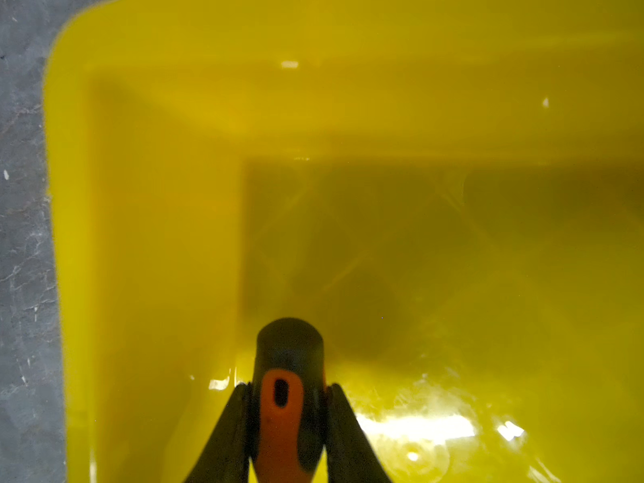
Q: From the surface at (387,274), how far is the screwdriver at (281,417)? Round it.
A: 6 cm
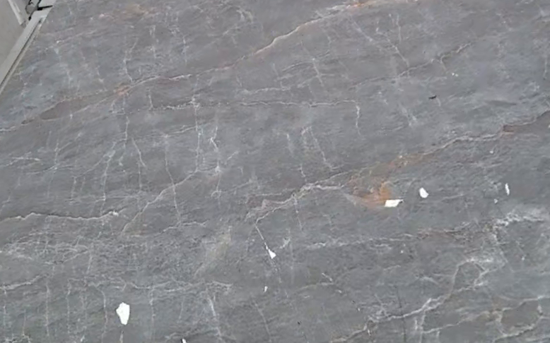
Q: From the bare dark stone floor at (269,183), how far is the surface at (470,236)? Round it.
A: 9 cm
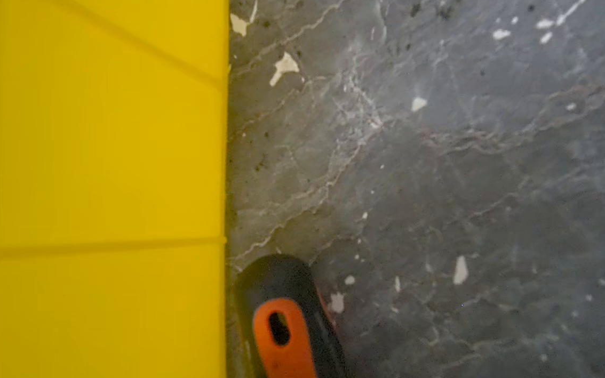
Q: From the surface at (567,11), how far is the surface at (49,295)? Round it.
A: 13 cm
